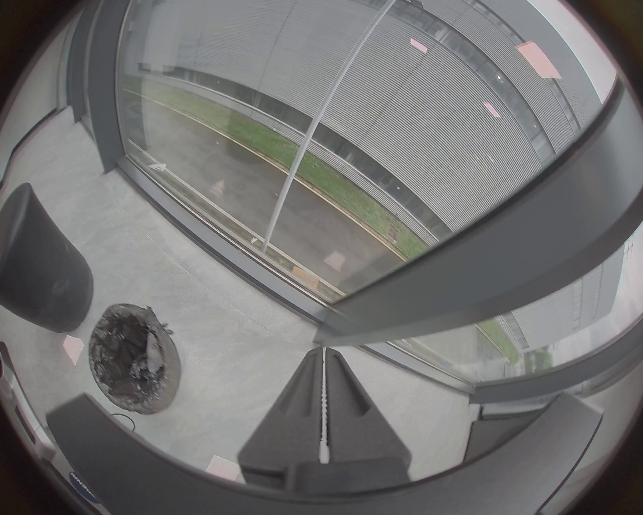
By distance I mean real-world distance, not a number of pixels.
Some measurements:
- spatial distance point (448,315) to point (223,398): 675 mm
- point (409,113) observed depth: 184 mm
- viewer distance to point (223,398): 434 mm
